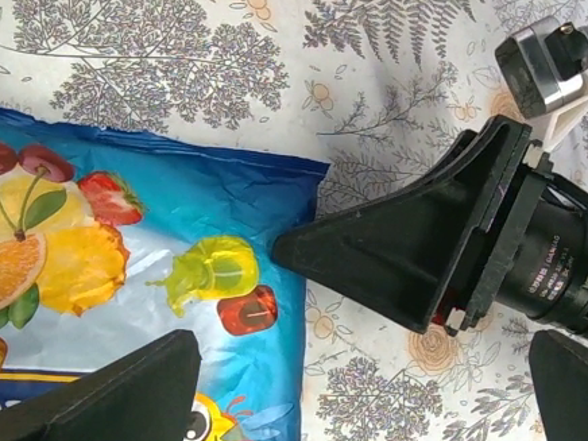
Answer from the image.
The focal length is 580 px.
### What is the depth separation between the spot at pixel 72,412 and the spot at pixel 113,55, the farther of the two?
20.6 centimetres

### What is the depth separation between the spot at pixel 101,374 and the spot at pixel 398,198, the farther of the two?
14.0 centimetres

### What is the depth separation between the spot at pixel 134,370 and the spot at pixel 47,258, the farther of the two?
12.3 centimetres

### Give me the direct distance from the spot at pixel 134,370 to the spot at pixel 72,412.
2.2 centimetres

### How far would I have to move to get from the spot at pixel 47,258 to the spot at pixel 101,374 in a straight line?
13.8 centimetres

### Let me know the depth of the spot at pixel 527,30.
26.3 centimetres

